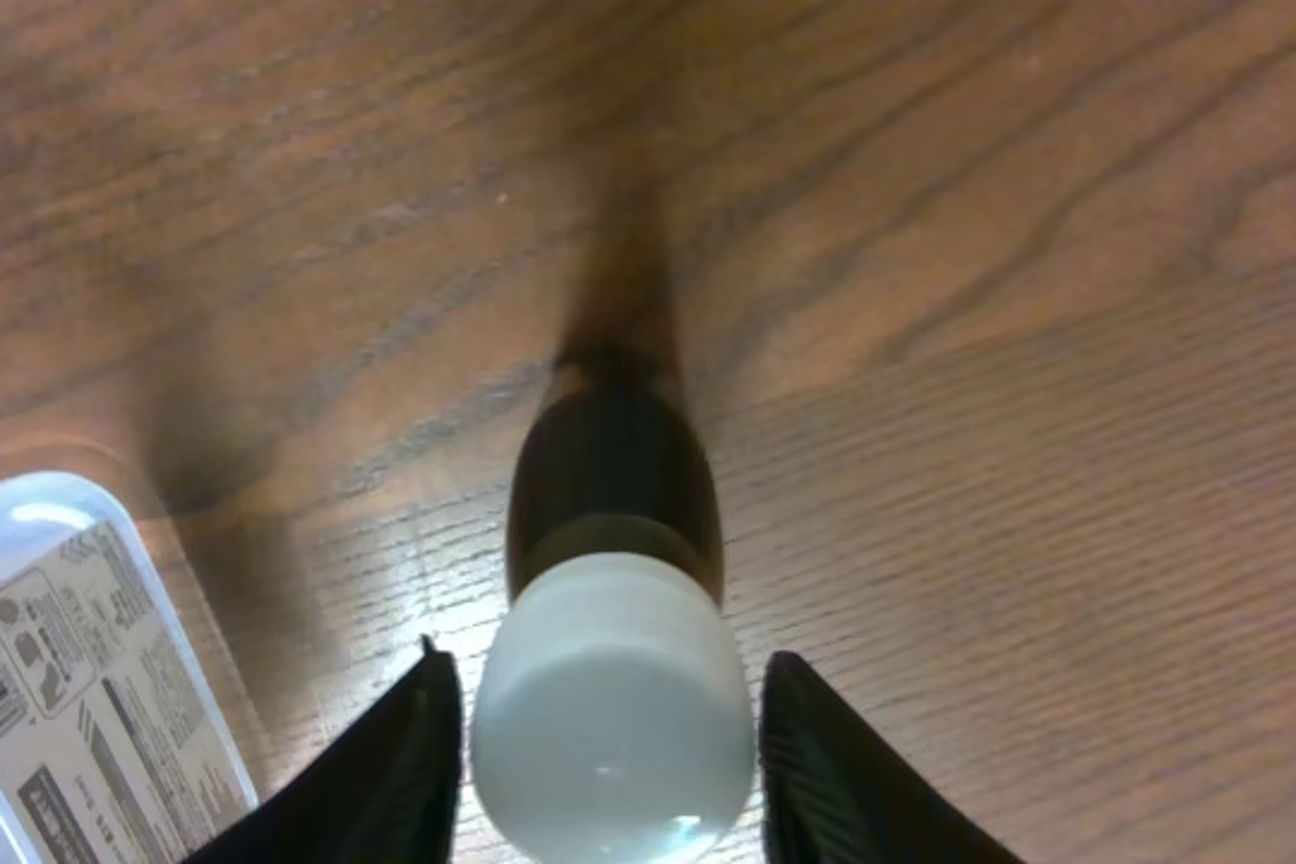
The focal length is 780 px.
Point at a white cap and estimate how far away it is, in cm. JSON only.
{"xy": [610, 730], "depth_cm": 7.7}
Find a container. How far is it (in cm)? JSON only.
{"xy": [46, 747], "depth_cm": 14.2}
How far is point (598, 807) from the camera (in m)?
0.078
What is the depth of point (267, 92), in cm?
16.5
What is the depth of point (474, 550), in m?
0.191
